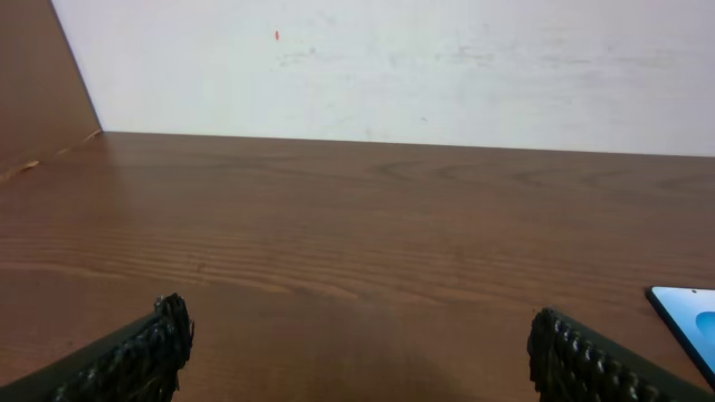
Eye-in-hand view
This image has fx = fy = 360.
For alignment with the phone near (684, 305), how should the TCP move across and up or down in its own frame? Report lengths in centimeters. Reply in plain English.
In the gripper frame, pointing the fingers straight at the phone near (684, 305) calls for a shift of 27.6 centimeters to the right and 14.2 centimeters down.
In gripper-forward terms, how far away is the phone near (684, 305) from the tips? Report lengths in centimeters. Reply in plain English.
The gripper's remaining advance to be level with the phone near (684, 305) is 16.5 centimeters.
